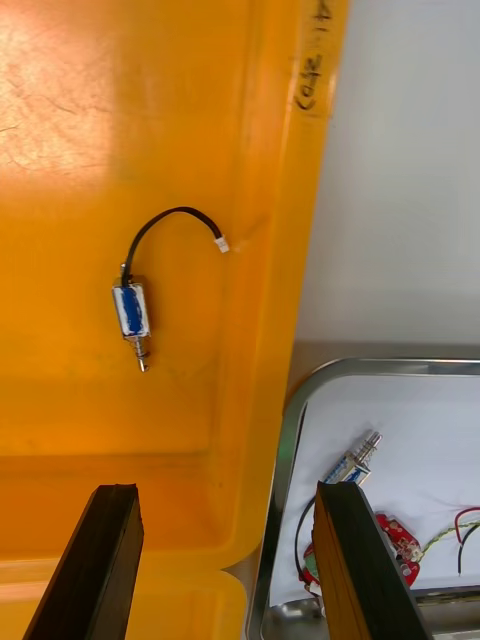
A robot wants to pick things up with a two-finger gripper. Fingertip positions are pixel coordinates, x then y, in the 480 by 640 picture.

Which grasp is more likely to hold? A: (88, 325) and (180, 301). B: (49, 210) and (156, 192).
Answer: A

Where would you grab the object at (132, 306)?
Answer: [[95, 309], [169, 303]]

